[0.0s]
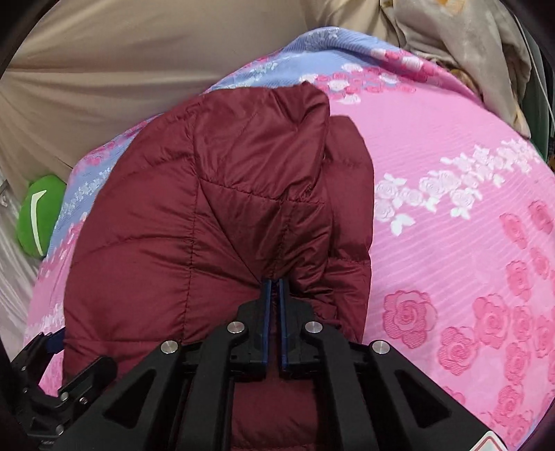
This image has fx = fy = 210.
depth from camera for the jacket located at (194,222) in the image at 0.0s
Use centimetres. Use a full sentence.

The jacket located at (194,222) in the image at 0.0s lies at roughly 11.4 centimetres from the camera.

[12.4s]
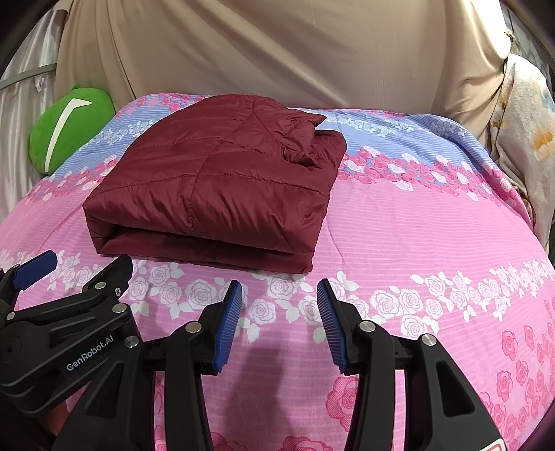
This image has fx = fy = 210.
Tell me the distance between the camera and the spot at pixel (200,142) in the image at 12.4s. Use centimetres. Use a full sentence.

The spot at pixel (200,142) in the image at 12.4s lies at roughly 18.6 centimetres from the camera.

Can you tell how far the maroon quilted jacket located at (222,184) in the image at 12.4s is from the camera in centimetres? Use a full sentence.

The maroon quilted jacket located at (222,184) in the image at 12.4s sits 14.4 centimetres from the camera.

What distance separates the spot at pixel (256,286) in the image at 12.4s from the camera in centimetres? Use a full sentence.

From the lens, the spot at pixel (256,286) in the image at 12.4s is about 16.8 centimetres away.

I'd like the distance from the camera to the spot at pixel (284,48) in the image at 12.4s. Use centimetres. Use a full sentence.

The estimated depth of the spot at pixel (284,48) in the image at 12.4s from the camera is 41.1 centimetres.

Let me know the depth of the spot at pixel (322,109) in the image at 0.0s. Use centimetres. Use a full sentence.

The camera is separated from the spot at pixel (322,109) in the image at 0.0s by 12.8 centimetres.

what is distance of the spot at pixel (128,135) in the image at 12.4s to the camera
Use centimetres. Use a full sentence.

The depth at the spot at pixel (128,135) in the image at 12.4s is 44.6 centimetres.

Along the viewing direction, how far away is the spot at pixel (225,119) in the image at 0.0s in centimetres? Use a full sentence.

The spot at pixel (225,119) in the image at 0.0s has a depth from the camera of 13.2 centimetres.

